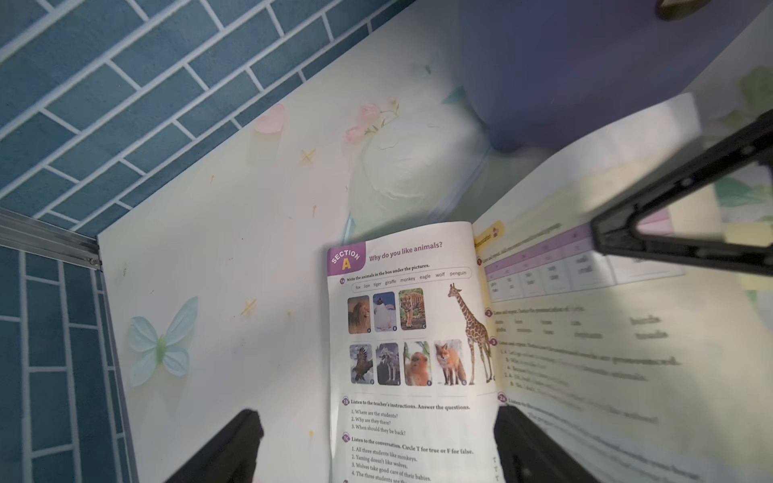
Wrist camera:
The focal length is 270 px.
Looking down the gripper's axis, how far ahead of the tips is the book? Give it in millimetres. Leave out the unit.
121
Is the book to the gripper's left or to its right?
right
